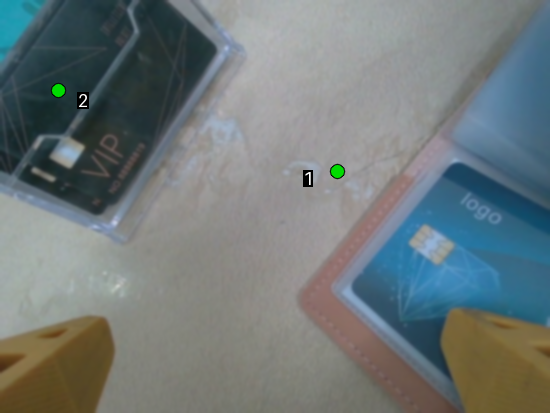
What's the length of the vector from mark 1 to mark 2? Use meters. Going straight from mark 1 to mark 2 covers 0.108 meters.
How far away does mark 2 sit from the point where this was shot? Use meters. Mark 2 has a depth from the camera of 0.122 meters.
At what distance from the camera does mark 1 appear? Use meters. The depth at mark 1 is 0.127 meters.
